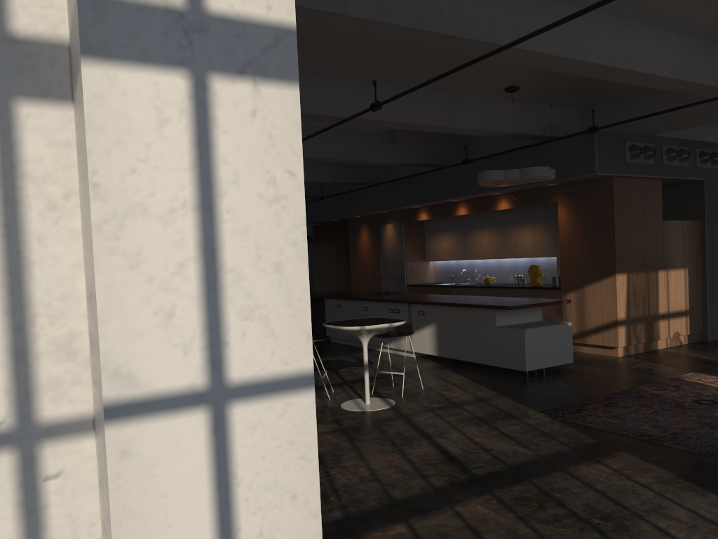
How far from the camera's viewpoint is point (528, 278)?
1186 centimetres

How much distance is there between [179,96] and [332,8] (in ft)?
12.4

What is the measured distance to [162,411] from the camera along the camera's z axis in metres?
1.13

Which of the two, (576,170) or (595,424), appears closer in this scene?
(595,424)

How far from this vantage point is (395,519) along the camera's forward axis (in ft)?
12.9

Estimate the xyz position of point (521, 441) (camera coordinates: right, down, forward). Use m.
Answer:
(1.19, 1.38, 5.42)

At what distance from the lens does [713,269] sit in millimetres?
10471

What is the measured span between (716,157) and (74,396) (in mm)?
11208

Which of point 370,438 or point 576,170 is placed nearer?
point 370,438

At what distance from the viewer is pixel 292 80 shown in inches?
49.5

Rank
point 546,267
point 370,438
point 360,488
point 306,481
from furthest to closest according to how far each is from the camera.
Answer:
point 546,267, point 370,438, point 360,488, point 306,481

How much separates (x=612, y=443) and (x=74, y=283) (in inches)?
196

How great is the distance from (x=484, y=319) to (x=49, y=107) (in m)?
7.81

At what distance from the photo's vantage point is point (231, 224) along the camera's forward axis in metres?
1.19

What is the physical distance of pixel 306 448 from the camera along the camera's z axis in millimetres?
1281

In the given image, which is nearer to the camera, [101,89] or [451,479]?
[101,89]

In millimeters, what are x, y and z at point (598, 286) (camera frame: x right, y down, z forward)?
(3273, 55, 9540)

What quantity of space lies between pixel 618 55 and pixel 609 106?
3.78 meters

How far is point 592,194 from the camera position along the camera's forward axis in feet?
31.2

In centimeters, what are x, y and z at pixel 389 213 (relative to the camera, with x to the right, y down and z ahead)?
(9, -162, 1438)

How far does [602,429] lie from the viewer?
565 centimetres

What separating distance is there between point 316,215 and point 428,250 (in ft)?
12.4

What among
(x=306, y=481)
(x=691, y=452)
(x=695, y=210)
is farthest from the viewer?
(x=695, y=210)
